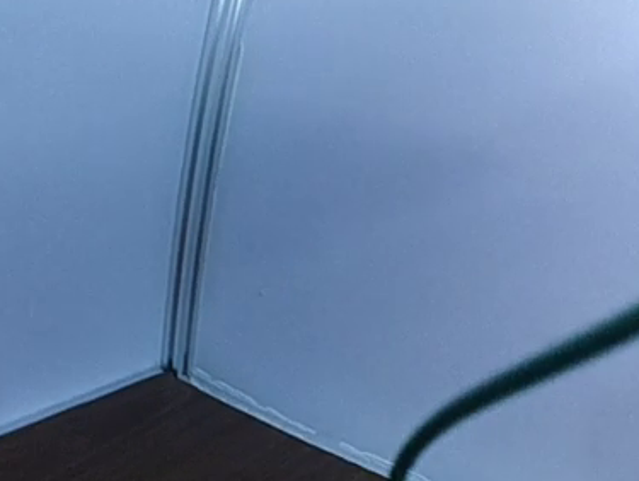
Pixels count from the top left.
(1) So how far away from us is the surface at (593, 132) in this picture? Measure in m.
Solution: 0.468 m
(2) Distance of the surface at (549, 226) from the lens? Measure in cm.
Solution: 49.4 cm
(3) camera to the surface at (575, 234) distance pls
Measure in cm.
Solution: 48.4 cm
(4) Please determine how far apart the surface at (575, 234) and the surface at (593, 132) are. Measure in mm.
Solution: 94 mm
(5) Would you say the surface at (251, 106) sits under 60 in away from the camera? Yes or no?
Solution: yes
